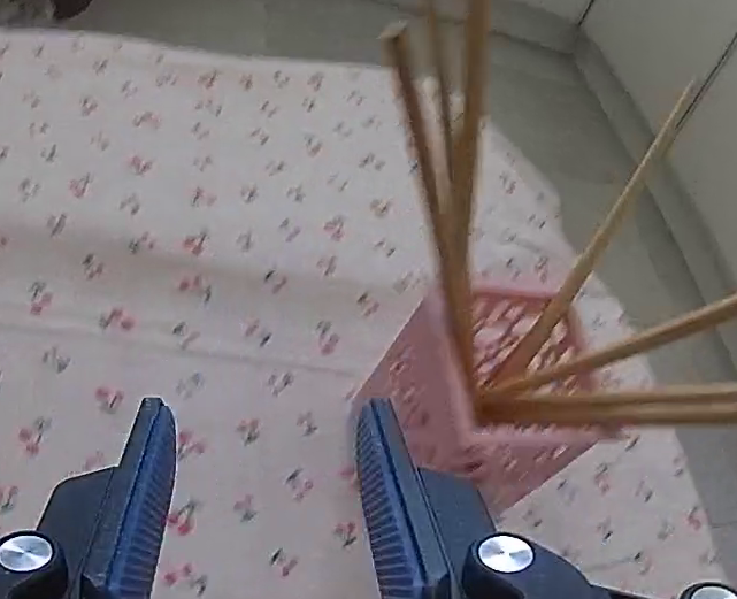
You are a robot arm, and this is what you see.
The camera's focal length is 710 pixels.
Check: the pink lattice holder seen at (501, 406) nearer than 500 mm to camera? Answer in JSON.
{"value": true}
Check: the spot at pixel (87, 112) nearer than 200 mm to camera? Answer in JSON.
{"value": false}
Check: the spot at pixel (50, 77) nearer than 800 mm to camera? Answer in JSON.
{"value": true}
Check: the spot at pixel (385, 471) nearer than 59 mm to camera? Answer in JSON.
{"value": false}
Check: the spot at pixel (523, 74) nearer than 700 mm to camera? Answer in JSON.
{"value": false}
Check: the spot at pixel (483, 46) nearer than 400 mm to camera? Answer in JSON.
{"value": true}
